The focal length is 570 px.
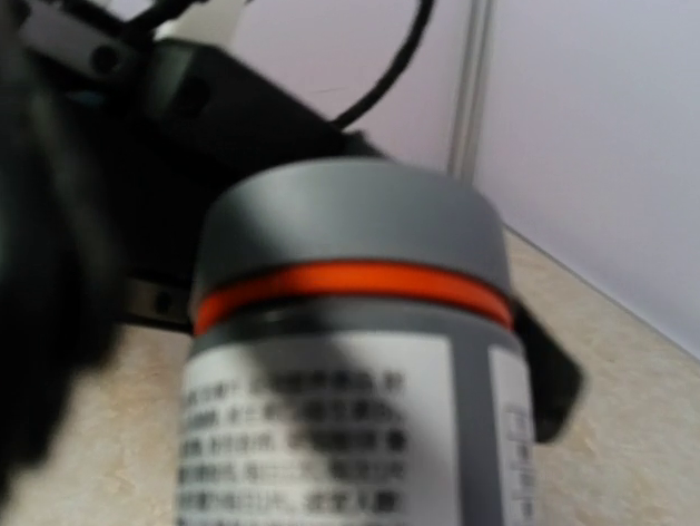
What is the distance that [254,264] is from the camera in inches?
2.71

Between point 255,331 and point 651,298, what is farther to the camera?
point 651,298

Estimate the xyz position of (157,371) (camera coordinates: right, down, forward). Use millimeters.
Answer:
(-182, 103, 517)

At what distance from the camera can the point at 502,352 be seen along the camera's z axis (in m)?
0.068

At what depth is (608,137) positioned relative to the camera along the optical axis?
2.225 feet

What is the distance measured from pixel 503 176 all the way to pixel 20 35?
84.3cm

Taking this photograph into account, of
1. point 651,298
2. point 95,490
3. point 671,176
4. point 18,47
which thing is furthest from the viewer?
point 651,298

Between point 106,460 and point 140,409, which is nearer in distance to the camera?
point 106,460

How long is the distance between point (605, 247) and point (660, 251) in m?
0.084

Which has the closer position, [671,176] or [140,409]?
[140,409]

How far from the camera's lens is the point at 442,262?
0.222ft

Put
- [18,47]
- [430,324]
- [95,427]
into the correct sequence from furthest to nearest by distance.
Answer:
[95,427] → [18,47] → [430,324]

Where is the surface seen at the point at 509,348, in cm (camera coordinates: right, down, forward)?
(2.0, 1.1, 7.0)

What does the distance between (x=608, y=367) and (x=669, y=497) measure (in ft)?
0.554

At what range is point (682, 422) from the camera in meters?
0.497

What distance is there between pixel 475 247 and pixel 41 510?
1.418 ft

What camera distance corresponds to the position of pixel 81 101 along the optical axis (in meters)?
0.099

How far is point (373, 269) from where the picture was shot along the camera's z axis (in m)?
0.065

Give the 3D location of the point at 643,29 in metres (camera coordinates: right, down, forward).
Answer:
(0.345, -0.273, 0.595)

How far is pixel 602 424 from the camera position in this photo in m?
0.494

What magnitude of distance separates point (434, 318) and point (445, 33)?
32.97 inches

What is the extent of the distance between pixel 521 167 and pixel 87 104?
2.622 ft

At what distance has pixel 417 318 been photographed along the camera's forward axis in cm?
6.3
